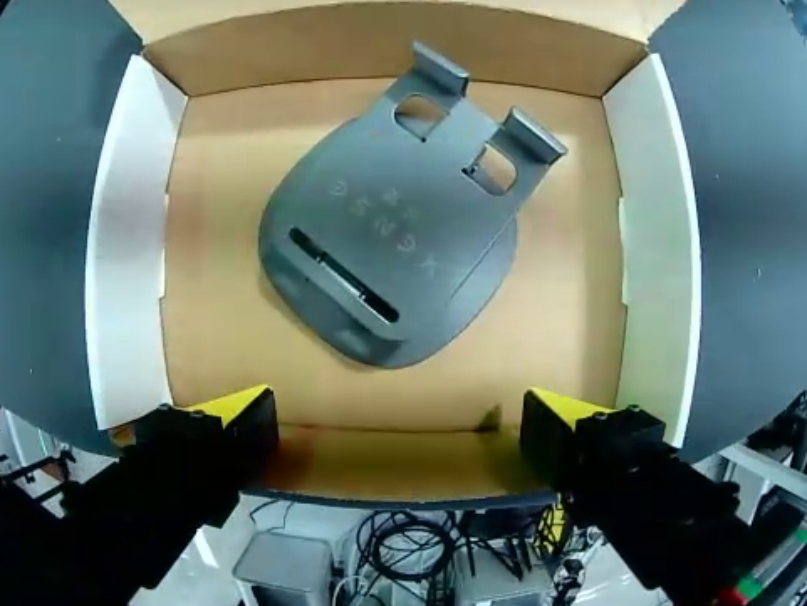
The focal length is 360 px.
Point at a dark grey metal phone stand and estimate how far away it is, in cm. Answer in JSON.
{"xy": [390, 250], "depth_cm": 10.0}
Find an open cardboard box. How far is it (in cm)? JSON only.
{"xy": [130, 257], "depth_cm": 10.6}
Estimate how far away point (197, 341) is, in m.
0.12
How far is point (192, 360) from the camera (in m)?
0.12
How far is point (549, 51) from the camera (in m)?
0.10
